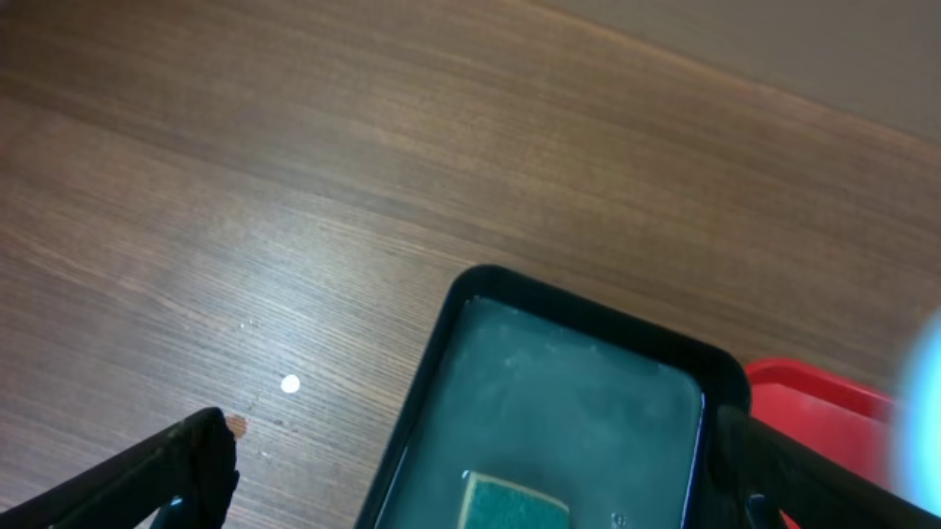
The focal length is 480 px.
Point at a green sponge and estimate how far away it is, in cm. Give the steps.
Pixel: (505, 506)
Endpoints: (463, 500), (557, 500)
Apparent span = 557 - 463 = 94 px
Real span ≈ 5.1 cm
Depth = focal length · real span / apparent span = 480 · 5.1 / 94 = 26.0 cm
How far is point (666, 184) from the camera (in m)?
0.37
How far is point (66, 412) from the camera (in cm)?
27.9
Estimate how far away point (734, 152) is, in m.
0.39
